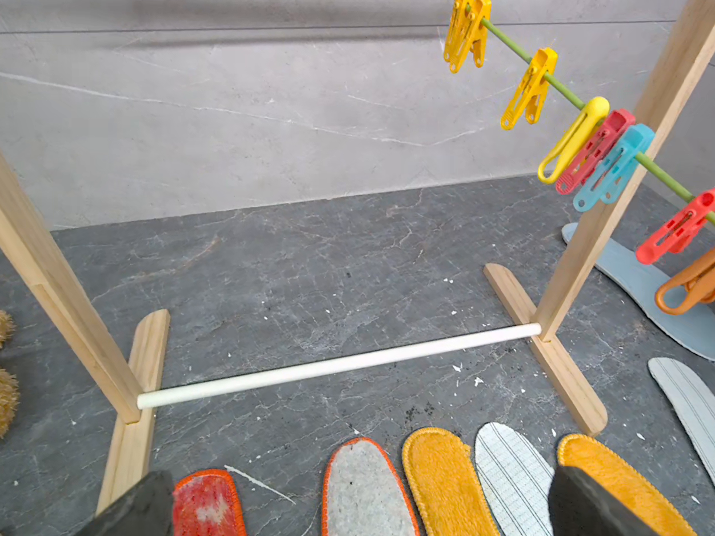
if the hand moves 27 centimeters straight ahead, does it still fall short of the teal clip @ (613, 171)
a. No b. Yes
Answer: a
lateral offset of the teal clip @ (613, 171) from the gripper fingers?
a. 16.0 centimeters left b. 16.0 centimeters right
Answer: b
